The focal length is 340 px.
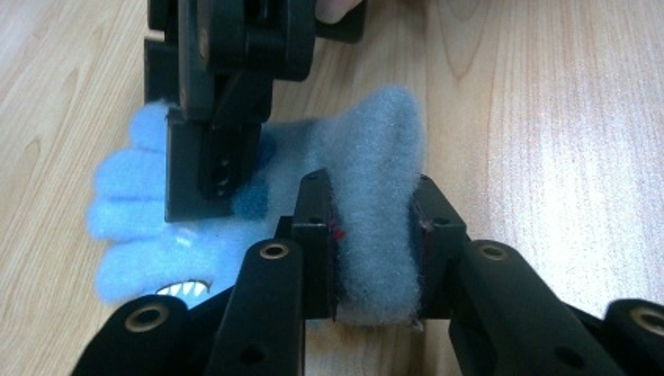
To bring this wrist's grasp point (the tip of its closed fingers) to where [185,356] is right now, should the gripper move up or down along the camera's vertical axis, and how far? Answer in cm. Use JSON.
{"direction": "down", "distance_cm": 2.0}

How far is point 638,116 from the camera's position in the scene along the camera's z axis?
0.107 metres

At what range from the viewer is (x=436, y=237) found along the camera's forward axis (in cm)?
7.3

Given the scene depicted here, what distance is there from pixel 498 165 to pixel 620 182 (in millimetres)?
34

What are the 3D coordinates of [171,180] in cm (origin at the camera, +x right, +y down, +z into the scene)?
(-4.7, -0.2, 10.0)

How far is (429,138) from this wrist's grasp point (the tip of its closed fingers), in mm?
38

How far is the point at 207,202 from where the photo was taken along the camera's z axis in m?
0.098

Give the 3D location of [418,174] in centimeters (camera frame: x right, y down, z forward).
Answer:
(2.4, -0.4, 9.4)

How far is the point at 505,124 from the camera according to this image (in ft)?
0.387

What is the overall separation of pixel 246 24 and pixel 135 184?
68 mm

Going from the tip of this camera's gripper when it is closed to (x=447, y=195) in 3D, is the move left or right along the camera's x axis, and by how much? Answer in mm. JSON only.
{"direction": "right", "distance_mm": 29}

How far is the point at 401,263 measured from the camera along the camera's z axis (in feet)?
0.258

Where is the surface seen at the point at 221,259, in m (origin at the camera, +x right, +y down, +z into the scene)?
(-0.032, 0.021, 0.100)

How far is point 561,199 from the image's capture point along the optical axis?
103 mm

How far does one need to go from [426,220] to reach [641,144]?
0.081m

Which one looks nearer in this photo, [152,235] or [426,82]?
[152,235]

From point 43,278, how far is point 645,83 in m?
0.243

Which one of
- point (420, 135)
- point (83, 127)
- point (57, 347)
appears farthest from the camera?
point (83, 127)

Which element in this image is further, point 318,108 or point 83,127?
point 83,127

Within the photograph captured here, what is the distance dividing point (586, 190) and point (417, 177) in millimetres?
55

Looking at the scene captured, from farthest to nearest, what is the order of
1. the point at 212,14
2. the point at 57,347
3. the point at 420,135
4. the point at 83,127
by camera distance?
the point at 83,127 → the point at 57,347 → the point at 420,135 → the point at 212,14

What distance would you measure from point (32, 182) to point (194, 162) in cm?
13.8

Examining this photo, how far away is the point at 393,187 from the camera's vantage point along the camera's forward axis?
8.8 cm

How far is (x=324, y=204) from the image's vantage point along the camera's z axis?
0.081 metres

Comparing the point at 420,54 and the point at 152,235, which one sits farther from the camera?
the point at 420,54

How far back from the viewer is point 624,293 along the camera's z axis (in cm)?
9.0

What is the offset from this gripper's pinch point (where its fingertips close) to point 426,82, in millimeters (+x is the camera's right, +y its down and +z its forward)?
(28, -49, 20)
